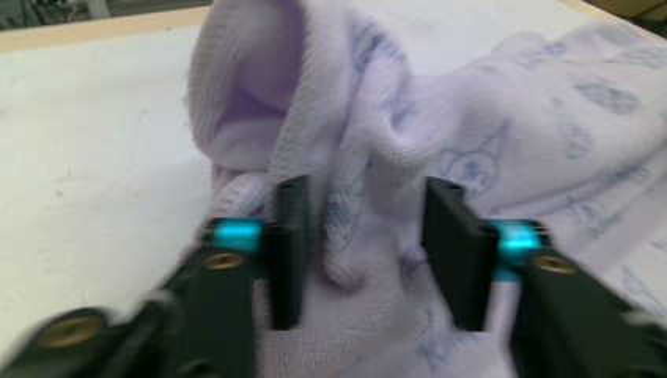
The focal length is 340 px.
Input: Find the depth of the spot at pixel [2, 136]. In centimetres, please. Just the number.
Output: 16.9
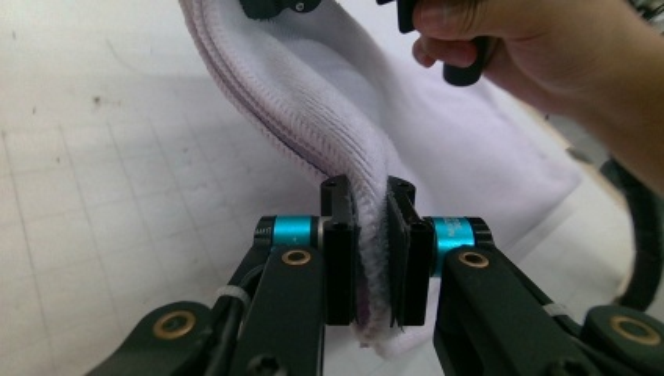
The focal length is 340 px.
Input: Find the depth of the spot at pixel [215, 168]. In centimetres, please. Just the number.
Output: 18.6
